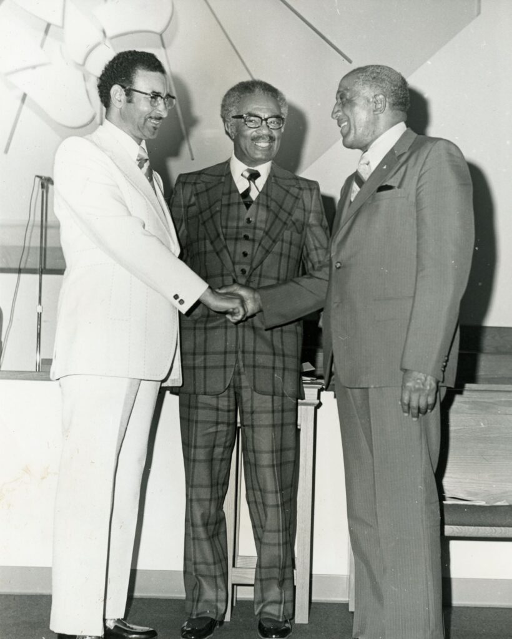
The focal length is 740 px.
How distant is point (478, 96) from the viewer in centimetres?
362

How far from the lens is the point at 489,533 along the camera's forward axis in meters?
2.49

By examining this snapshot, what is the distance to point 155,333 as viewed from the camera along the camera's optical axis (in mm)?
2186

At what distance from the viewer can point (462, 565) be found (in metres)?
2.94

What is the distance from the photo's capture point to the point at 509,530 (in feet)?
8.16

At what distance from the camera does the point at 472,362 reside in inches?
141

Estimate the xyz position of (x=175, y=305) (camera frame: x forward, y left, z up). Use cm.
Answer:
(221, 24, 4)

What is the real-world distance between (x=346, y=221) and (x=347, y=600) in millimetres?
1581

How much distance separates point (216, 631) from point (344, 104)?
1.77 m

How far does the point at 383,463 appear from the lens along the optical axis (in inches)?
77.3

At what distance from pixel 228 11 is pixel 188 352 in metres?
2.04

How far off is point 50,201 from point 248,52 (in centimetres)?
123

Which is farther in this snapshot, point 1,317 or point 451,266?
point 1,317

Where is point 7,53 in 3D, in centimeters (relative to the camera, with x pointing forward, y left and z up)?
(375, 126, 135)

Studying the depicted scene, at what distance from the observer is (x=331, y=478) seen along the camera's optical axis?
2904 millimetres

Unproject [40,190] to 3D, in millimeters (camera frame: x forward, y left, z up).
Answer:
(3670, 1069, 642)

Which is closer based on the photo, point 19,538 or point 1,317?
point 19,538

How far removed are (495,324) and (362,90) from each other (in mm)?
1898

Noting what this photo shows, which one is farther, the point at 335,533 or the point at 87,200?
the point at 335,533

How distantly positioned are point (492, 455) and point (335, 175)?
171 cm

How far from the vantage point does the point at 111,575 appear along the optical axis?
220 centimetres

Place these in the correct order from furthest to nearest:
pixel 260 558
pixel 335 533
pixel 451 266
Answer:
pixel 335 533
pixel 260 558
pixel 451 266

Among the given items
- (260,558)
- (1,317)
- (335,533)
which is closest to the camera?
(260,558)
